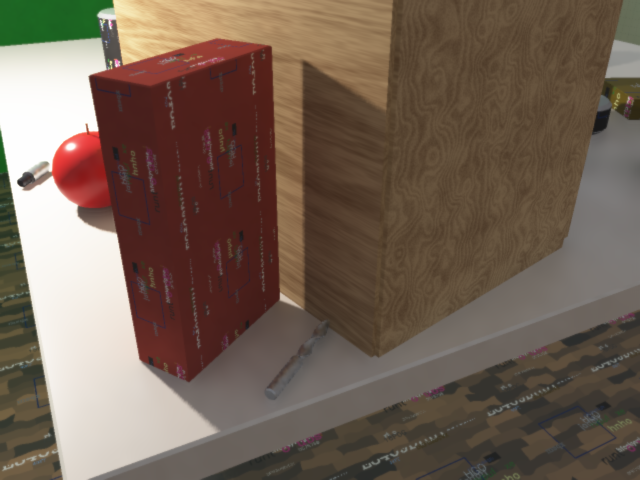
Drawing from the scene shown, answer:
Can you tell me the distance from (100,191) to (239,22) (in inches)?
8.88

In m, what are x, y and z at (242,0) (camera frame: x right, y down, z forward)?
(-0.046, -0.143, 0.367)

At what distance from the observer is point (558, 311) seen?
0.428 m

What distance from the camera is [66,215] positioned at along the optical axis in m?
0.548

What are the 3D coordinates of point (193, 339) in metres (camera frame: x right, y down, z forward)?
(-0.073, 0.057, 0.355)

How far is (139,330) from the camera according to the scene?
365mm

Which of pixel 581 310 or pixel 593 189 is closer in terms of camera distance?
pixel 581 310

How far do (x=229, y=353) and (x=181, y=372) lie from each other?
3.5 cm

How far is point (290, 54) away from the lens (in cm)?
34.9

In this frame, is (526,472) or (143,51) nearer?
(143,51)

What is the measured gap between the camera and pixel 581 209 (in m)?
0.564

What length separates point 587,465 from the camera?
1.452 metres

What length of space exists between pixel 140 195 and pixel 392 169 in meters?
0.130

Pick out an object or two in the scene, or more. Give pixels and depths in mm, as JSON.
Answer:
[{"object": "plug", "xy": [33, 173], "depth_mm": 601}]

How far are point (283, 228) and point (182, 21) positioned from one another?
162 mm

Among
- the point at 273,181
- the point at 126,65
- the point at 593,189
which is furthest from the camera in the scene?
the point at 593,189

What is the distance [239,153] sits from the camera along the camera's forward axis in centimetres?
34.8

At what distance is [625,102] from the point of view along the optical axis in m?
0.792
